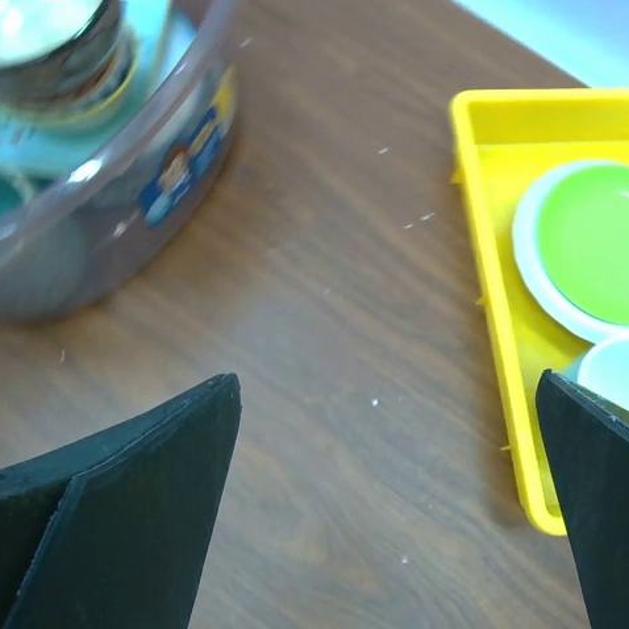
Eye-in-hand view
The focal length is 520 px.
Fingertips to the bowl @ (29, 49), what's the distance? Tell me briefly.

0.308 meters in a straight line.

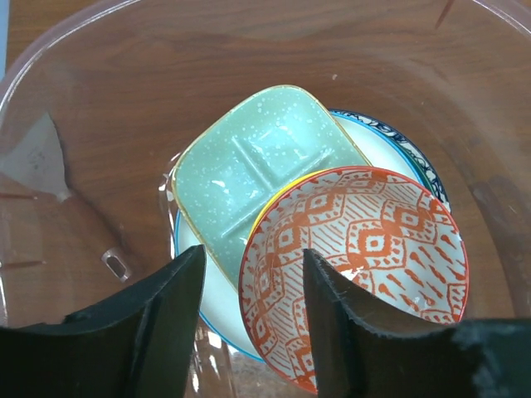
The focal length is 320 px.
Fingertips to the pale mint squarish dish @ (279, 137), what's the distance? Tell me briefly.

0.134 meters in a straight line.

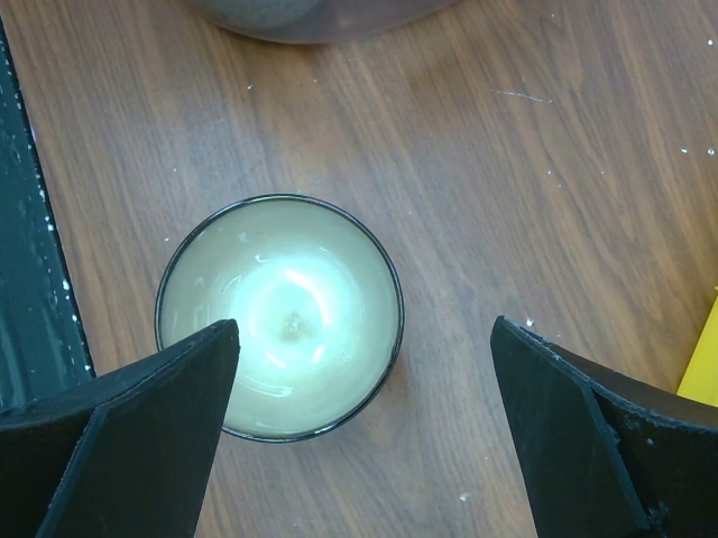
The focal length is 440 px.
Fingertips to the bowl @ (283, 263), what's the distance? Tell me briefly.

0.142 meters in a straight line.

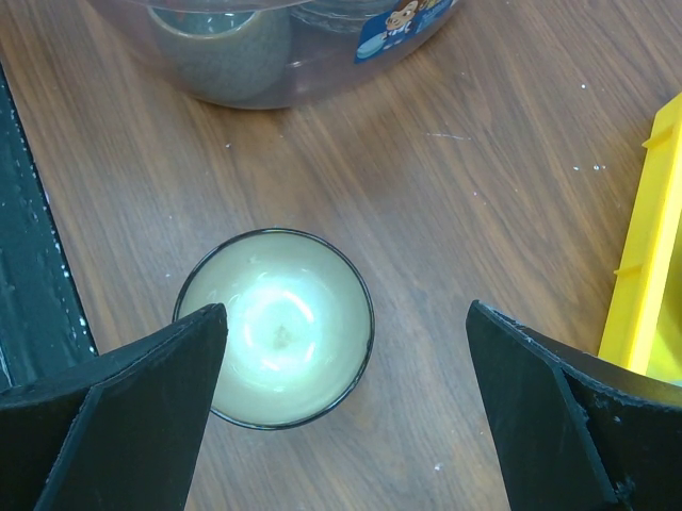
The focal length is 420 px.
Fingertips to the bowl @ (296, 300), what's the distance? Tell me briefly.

0.183 meters in a straight line.

